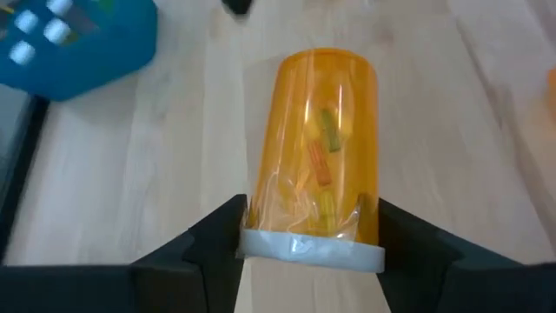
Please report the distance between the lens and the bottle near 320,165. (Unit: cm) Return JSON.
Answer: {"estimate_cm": 8.0}
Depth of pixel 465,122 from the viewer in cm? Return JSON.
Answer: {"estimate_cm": 19.4}
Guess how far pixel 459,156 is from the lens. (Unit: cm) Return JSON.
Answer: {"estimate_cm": 18.8}
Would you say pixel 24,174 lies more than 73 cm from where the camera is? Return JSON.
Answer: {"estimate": false}
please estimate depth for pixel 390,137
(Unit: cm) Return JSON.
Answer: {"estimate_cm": 20.9}
